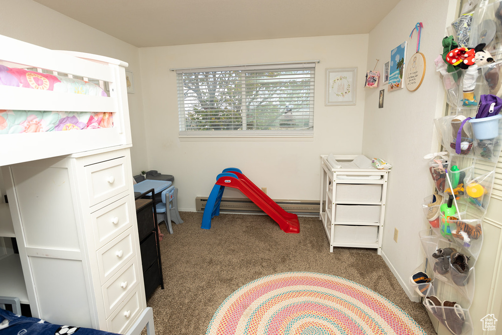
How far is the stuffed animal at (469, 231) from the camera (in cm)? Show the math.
Edge pixels: (456, 229), (481, 233)
Actual size across the line of sight ≈ 13.0 cm
Apparent size = sqrt((481 - 456)^2 + (233 - 229)^2) = 25 px
Focal length ≈ 240 px
Distance = focal length * actual size / apparent size = 240 * 13.0 / 25 = 124.8 cm
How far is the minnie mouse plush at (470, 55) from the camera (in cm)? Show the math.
Edge pixels: (446, 61), (488, 52)
Actual size across the line of sight ≈ 21.3 cm
Apparent size = sqrt((488 - 446)^2 + (61 - 52)^2) = 43 px
Distance = focal length * actual size / apparent size = 240 * 21.3 / 43 = 118.9 cm
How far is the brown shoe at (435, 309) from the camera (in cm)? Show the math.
Edge pixels: (424, 299), (443, 319)
Actual size across the line of sight ≈ 16.0 cm
Apparent size = sqrt((443 - 424)^2 + (319 - 299)^2) = 28 px
Distance = focal length * actual size / apparent size = 240 * 16.0 / 28 = 137.1 cm
